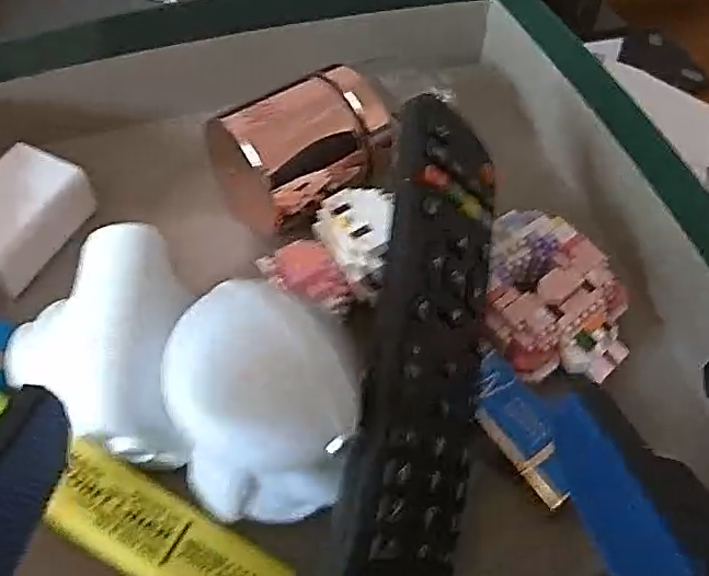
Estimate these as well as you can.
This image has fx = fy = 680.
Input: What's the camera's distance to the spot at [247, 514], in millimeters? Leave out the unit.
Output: 169
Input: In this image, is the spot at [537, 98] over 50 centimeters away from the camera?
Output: No.
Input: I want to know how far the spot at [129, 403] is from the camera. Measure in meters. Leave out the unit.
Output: 0.157
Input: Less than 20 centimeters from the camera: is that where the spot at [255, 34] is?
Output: No.
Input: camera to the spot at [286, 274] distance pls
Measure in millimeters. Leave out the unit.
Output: 202
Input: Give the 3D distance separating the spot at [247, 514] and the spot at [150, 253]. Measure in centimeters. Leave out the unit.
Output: 7.2
